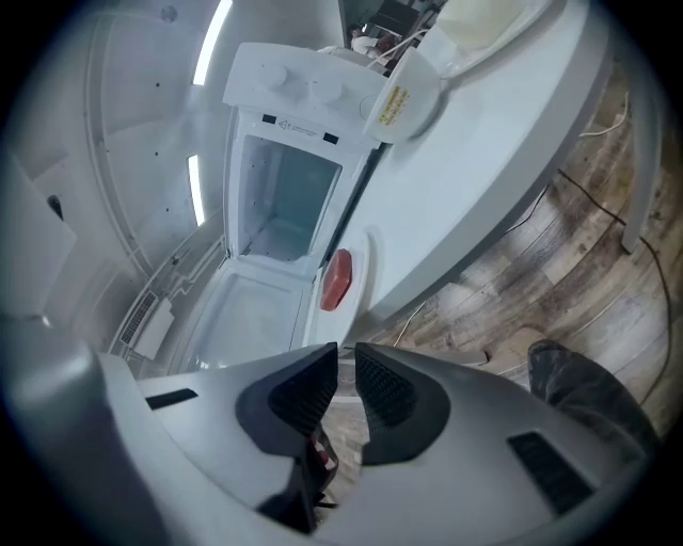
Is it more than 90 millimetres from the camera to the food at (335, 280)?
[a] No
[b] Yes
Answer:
[b] Yes
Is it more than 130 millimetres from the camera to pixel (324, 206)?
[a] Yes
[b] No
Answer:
[a] Yes
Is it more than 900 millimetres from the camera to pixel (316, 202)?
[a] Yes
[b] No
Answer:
[b] No
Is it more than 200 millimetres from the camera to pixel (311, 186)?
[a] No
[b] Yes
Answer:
[b] Yes
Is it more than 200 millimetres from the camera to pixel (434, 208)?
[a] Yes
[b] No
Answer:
[b] No
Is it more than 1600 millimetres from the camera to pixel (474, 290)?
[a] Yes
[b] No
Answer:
[b] No
